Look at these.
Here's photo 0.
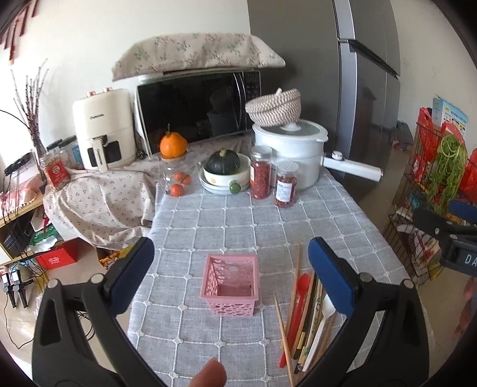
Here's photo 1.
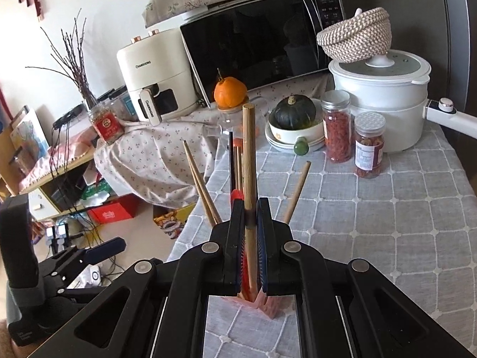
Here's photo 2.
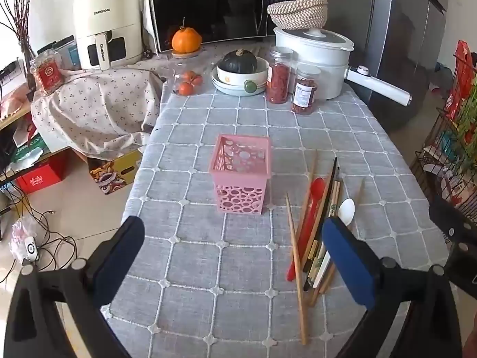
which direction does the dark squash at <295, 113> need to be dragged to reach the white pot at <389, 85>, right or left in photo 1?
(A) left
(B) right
B
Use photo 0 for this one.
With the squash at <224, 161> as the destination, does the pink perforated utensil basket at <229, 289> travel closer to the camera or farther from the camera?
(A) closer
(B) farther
B
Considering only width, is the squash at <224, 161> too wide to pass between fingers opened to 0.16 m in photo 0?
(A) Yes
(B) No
B
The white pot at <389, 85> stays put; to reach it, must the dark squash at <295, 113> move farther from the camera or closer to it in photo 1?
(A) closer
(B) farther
A
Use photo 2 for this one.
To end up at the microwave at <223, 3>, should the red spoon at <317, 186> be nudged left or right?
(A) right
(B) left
B
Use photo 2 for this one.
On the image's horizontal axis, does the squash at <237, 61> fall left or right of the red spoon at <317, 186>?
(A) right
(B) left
B
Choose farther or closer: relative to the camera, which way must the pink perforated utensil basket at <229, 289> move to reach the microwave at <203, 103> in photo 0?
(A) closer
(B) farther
B
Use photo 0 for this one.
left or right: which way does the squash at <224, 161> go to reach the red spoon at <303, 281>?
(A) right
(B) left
A
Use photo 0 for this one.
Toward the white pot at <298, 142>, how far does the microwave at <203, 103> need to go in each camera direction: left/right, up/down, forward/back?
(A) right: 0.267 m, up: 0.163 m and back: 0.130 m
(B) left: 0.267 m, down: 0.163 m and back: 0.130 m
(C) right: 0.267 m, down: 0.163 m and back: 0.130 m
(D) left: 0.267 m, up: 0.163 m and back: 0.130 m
C
